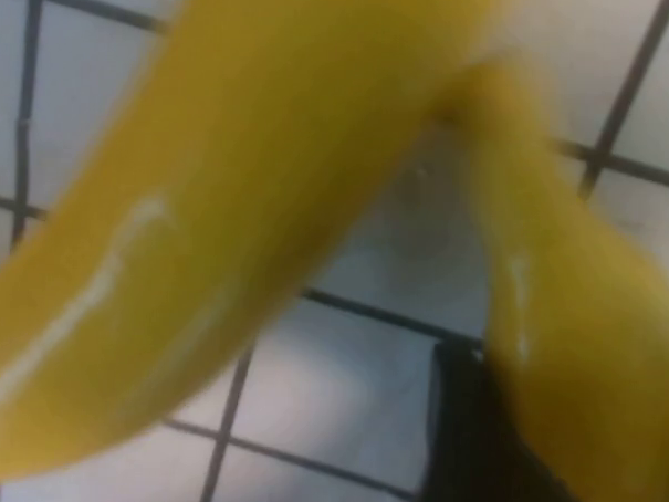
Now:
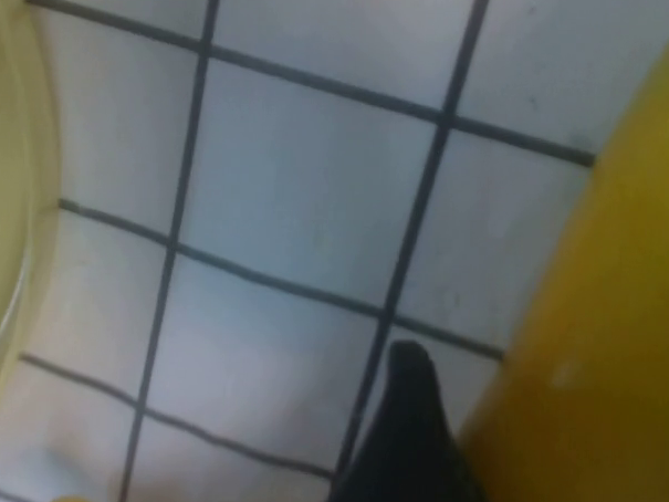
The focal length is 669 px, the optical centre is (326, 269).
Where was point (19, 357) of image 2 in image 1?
out of view
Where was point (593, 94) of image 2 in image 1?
out of view
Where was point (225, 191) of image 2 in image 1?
out of view
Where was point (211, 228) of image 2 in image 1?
out of view
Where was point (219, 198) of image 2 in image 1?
out of view
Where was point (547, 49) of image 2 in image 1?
out of view
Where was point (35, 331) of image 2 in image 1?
out of view
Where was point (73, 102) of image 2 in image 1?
out of view
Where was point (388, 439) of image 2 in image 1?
on the gripper
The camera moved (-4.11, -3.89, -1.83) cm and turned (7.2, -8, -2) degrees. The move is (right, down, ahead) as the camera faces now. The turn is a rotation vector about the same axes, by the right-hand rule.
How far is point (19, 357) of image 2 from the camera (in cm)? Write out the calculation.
In image 1: out of view, so can't triangulate
Depth ≈ 19.8 cm
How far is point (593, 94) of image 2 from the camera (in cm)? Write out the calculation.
In image 1: out of view, so can't triangulate
Depth ≈ 14.6 cm
